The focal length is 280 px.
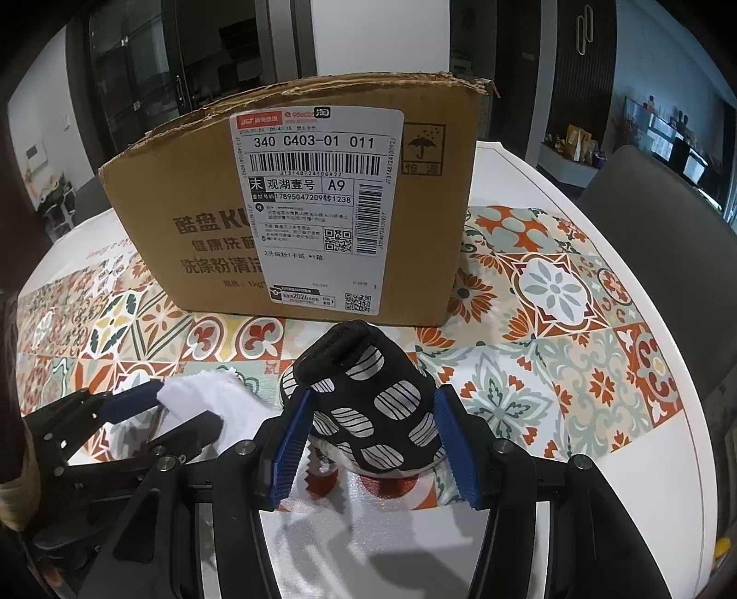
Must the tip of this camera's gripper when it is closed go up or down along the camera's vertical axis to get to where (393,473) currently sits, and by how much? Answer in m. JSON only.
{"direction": "down", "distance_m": 0.041}

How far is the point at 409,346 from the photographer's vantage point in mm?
183

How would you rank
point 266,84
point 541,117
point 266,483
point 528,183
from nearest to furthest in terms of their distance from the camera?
point 266,483 < point 528,183 < point 541,117 < point 266,84

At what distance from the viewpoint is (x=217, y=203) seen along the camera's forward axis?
0.12 metres

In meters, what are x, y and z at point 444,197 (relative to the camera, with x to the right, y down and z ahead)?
(0.031, -0.051, 0.112)

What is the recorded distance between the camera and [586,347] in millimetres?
172

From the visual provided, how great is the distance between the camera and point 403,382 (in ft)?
0.36

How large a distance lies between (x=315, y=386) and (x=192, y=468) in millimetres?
59

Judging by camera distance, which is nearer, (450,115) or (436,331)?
(450,115)

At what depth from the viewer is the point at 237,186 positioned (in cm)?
11.4

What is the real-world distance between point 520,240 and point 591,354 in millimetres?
136

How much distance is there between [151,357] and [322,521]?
0.611ft

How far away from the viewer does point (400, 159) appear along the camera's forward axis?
3.93 inches

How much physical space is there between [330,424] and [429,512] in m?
0.07

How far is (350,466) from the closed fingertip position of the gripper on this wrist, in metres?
0.04

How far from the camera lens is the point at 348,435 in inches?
4.61

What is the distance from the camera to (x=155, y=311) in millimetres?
216

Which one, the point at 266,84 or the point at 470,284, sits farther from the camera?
the point at 266,84

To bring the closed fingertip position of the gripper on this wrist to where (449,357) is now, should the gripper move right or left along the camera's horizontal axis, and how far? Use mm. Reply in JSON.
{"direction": "right", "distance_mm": 48}

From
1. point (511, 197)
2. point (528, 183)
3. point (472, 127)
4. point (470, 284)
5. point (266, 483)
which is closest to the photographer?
point (266, 483)

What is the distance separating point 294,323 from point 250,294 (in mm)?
38

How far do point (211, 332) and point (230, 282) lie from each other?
5.2 centimetres

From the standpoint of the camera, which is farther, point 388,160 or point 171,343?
point 171,343

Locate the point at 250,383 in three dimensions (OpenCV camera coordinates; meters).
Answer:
(-0.080, 0.043, 0.169)

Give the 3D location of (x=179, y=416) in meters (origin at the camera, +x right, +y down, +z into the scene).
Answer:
(-0.124, 0.063, 0.144)

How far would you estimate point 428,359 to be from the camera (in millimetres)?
176

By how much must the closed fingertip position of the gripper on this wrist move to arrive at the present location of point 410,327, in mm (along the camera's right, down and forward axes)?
(24, -30, 62)
